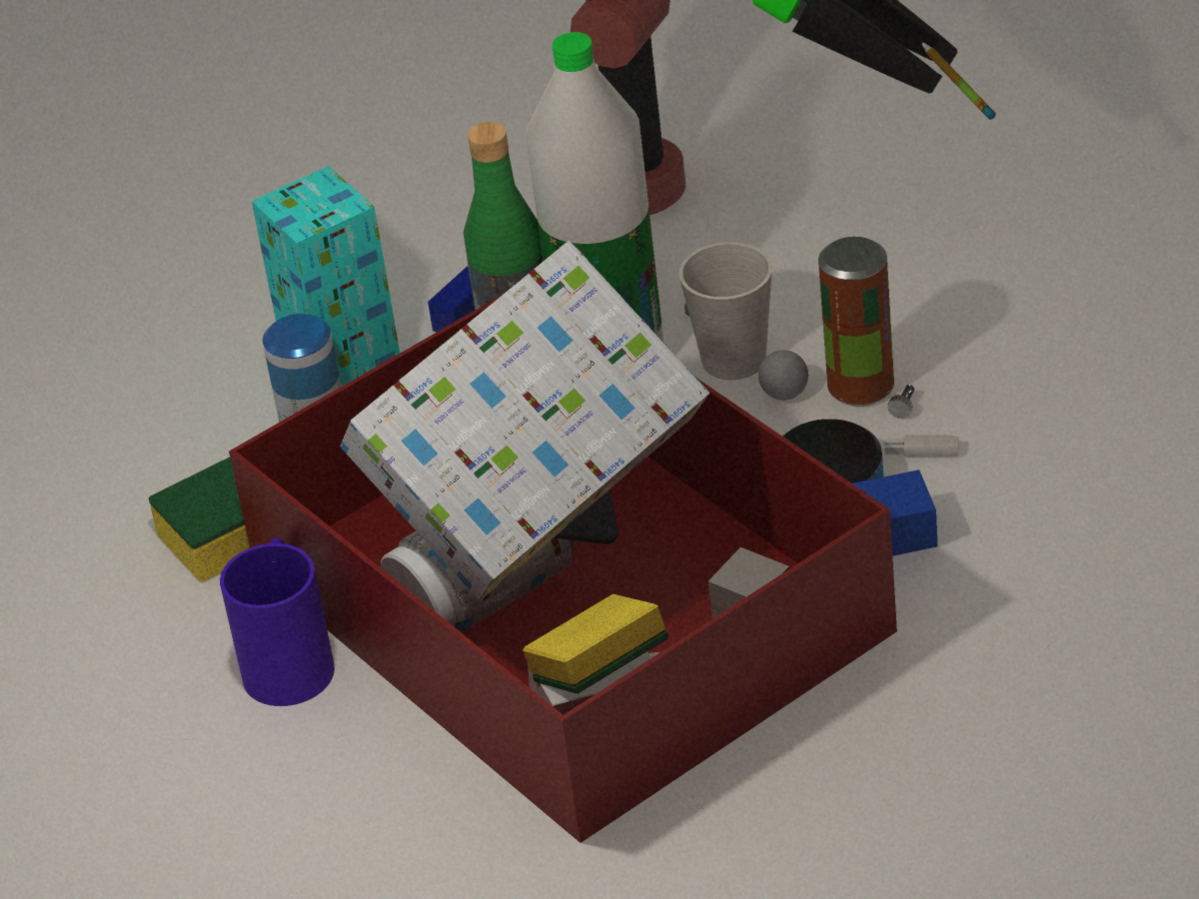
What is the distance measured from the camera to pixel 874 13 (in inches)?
109.39

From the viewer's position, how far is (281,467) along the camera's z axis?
2619 mm

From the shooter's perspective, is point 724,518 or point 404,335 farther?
point 404,335

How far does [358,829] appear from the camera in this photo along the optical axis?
243.6 cm

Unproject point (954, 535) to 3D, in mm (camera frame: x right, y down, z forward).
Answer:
(268, 65, 2608)

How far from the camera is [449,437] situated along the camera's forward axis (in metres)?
2.447

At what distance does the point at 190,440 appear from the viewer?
2.785m

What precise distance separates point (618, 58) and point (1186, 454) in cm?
57.9

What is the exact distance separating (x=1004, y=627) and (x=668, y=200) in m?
0.594

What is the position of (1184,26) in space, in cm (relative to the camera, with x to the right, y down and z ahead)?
(52.3, -37.8, 309.0)

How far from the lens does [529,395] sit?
2467 mm

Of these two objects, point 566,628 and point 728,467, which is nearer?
point 566,628

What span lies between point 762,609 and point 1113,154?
0.727 m

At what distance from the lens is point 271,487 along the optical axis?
254.7cm

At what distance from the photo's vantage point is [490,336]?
2.475m

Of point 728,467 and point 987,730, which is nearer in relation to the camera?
point 987,730

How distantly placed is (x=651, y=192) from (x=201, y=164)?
1.395 ft
